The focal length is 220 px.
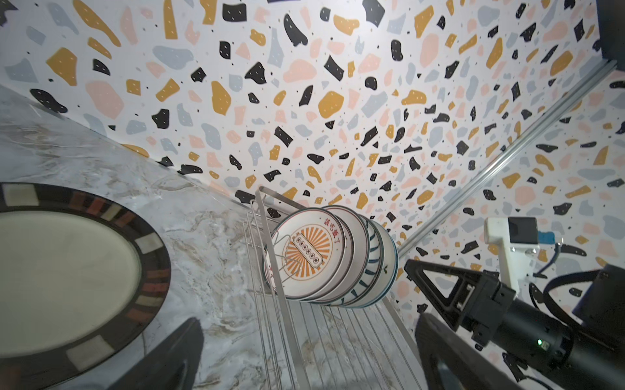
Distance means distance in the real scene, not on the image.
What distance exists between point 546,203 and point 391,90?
58.1 cm

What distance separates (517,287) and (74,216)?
1.759 ft

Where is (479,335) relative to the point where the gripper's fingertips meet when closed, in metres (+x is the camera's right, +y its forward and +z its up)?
(0.179, 0.133, -0.079)

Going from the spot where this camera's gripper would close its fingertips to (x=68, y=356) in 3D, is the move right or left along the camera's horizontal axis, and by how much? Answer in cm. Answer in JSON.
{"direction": "left", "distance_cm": 21.2}

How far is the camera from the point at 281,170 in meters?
0.603

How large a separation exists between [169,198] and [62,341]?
10.33 inches

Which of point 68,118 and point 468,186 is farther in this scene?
point 468,186

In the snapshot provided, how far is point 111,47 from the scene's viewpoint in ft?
1.249

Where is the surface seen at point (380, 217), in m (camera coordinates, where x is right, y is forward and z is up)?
(0.265, 0.810, -0.051)

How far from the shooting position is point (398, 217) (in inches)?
32.96

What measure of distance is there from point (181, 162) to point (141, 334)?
371 mm

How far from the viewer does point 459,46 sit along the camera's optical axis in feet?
1.782

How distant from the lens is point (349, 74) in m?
0.512

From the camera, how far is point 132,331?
22.8 centimetres

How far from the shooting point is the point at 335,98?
1.750 ft

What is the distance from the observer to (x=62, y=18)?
34.8cm

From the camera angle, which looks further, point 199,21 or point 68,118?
point 68,118

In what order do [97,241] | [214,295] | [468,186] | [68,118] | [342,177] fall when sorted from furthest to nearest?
[468,186] → [342,177] → [68,118] → [214,295] → [97,241]

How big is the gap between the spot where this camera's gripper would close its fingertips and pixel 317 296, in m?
0.303

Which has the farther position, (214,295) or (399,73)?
(399,73)

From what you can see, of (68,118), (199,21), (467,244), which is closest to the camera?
(199,21)

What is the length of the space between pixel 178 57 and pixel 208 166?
21.8cm

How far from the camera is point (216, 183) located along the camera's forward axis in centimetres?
57.2

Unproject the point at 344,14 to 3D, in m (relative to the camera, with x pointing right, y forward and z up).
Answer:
(0.072, 0.445, 0.361)

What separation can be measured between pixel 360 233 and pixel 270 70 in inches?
14.57

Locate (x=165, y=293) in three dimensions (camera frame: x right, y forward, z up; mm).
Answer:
(-179, 273, -106)

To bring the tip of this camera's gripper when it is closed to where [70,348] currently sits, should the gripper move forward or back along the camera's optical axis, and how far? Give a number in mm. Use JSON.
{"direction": "forward", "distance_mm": 102}
